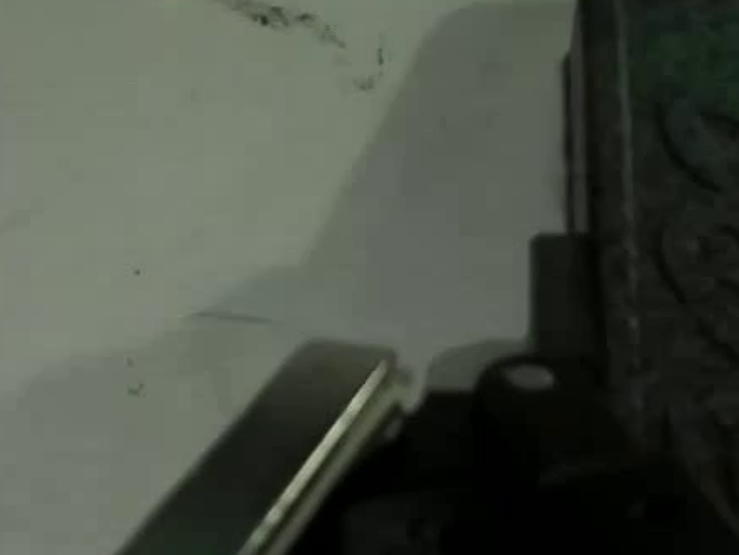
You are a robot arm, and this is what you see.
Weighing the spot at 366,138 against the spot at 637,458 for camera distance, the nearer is the spot at 637,458.
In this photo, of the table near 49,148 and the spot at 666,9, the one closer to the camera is the spot at 666,9.
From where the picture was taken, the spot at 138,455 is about 257mm away.
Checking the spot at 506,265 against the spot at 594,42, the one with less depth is the spot at 594,42.
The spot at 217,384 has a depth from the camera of 251mm.
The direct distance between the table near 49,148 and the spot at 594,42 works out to 129mm.
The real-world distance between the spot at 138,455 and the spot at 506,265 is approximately 84mm.
